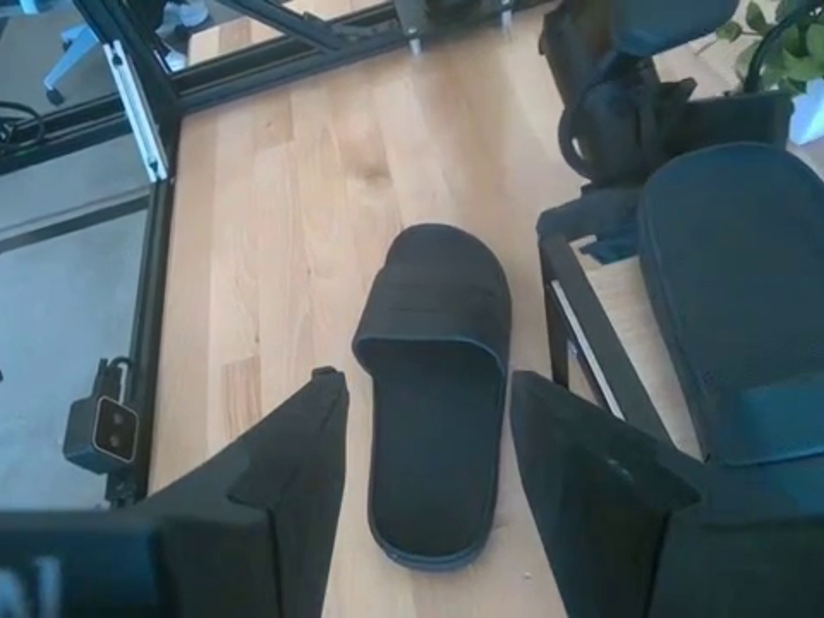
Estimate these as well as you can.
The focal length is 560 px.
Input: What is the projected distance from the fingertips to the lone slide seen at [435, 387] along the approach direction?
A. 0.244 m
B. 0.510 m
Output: A.
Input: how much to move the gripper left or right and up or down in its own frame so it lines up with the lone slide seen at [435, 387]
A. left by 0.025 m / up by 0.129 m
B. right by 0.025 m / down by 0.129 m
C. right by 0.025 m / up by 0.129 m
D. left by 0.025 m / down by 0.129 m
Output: B.
